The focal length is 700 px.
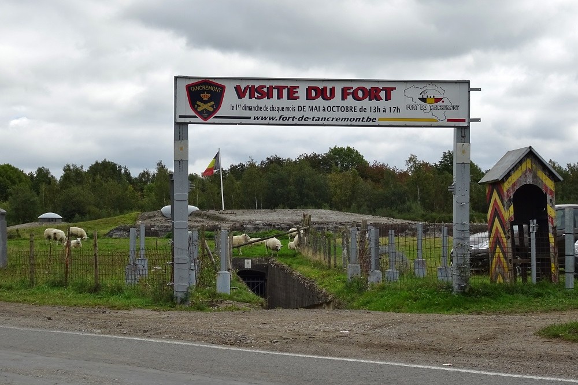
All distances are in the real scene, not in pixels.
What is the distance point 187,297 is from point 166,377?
6.99m

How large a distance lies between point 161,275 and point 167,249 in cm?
602

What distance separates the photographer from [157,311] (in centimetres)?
1379

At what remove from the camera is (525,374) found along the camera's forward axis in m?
7.65

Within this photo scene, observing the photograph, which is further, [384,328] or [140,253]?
[140,253]

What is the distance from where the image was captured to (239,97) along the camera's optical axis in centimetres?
1440

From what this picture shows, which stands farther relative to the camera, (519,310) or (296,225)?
(296,225)

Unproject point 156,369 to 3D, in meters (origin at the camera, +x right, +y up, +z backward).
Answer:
(-1.53, -2.06, -8.09)

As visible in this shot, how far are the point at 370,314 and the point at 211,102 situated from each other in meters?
5.37

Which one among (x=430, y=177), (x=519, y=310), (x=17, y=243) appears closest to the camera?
(x=519, y=310)

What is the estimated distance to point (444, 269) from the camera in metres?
15.4

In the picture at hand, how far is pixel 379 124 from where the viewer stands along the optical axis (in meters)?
14.5

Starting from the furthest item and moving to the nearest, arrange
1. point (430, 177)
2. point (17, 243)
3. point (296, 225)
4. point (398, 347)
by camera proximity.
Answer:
point (430, 177)
point (296, 225)
point (17, 243)
point (398, 347)

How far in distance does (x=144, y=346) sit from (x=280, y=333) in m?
2.14

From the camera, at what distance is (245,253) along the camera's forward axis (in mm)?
33375

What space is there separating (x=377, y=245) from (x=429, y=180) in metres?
61.8

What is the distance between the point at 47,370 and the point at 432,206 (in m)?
71.7

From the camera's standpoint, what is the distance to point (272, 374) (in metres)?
7.81

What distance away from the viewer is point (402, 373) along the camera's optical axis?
7.82 metres

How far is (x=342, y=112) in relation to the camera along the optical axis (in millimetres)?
14398

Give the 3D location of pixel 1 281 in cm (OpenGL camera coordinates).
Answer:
(-765, -238, -1856)

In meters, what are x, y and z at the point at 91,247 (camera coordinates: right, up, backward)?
(-8.85, -2.48, -31.19)

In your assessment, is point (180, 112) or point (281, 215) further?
point (281, 215)
